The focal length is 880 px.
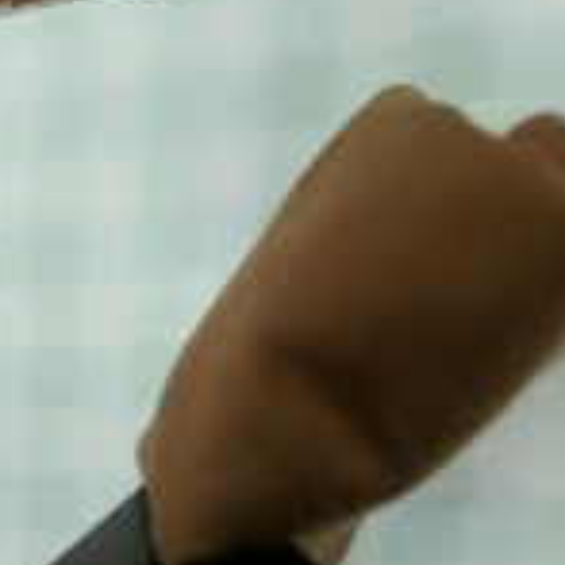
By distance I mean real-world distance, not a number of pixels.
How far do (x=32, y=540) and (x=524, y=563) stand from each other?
0.963ft

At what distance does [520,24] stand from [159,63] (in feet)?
0.65

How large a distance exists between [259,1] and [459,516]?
11.67 inches

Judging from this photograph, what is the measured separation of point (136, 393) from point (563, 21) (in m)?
0.30

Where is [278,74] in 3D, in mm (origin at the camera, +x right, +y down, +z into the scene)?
(-3, -114, 495)

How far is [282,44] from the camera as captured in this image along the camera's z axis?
1.626ft

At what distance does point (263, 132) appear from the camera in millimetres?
497

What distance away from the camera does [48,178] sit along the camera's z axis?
0.55 metres

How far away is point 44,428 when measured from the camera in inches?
21.20

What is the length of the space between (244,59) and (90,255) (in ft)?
0.48

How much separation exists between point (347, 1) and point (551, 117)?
12.4 cm

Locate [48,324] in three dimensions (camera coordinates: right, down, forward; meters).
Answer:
(-0.147, 0.026, 0.540)

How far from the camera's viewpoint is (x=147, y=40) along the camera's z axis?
20.67 inches

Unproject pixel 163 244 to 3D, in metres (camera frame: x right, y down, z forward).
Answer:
(-0.070, -0.023, 0.515)

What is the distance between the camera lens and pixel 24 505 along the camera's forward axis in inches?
21.36

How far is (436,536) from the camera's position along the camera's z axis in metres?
0.45

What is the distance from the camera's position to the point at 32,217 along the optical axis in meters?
0.55

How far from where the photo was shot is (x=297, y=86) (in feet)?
1.61
